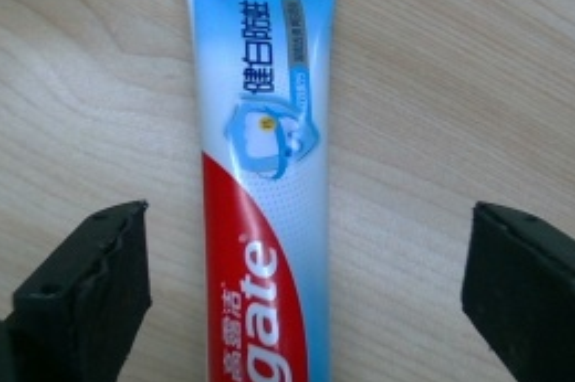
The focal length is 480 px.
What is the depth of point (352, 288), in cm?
17.6
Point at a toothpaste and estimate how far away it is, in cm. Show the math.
Position in the image: (266, 210)
Endpoints: (204, 211), (326, 211)
Size in pixels = 326 - 204 = 122 px
Physical size ≈ 4.0 cm
Distance = focal length · physical size / size in pixels = 480 · 4.0 / 122 = 15.7 cm
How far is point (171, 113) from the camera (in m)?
0.180
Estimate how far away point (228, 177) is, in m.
0.152
